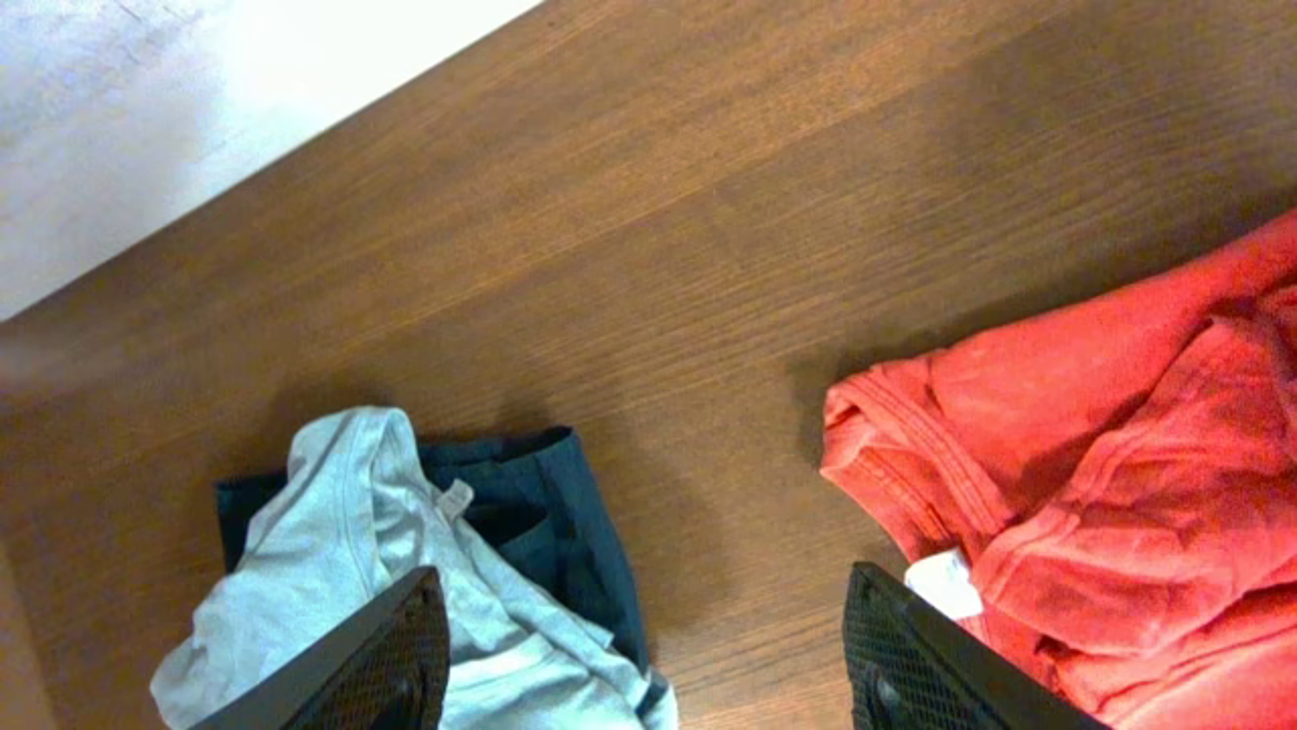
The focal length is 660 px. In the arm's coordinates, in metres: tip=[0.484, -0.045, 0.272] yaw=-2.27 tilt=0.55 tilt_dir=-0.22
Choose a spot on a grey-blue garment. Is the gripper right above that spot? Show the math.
Grey-blue garment: pixel (357, 524)
Where the gripper would land: (783, 438)
Error right in the image ~ -0.218 m
Error up in the image ~ -0.046 m
Image right, in the arm's axes = (cos(yaw), sin(yaw)) = (cos(-2.27), sin(-2.27)) = (-0.644, -0.765)
Image up, in the arm's axes = (-sin(yaw), cos(yaw)) = (0.765, -0.644)
Move = error right * image right + error up * image up = -0.218 * (-0.644, -0.765) + (-0.046) * (0.765, -0.644) = (0.105, 0.196) m
Goal = tip + move = (0.484, -0.045) + (0.105, 0.196) = (0.589, 0.151) m
Distance to move = sqrt(0.105**2 + 0.196**2) = 0.222 m
Lined up (within 0.02 m)? 0.222 >= 0.02, so no
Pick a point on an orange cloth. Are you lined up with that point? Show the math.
Orange cloth: pixel (1075, 447)
Where the gripper would land: (783, 438)
Error right in the image ~ 0.140 m
Error up in the image ~ 0.001 m
Image right, in the arm's axes = (cos(yaw), sin(yaw)) = (cos(-2.27), sin(-2.27)) = (-0.644, -0.765)
Image up, in the arm's axes = (-sin(yaw), cos(yaw)) = (0.765, -0.644)
Move = error right * image right + error up * image up = 0.140 * (-0.644, -0.765) + 0.001 * (0.765, -0.644) = (-0.089, -0.108) m
Goal = tip + move = (0.484, -0.045) + (-0.089, -0.108) = (0.395, -0.153) m
Distance to move = sqrt((-0.089)**2 + (-0.108)**2) = 0.140 m
Lined up (within 0.02 m)? 0.140 >= 0.02, so no
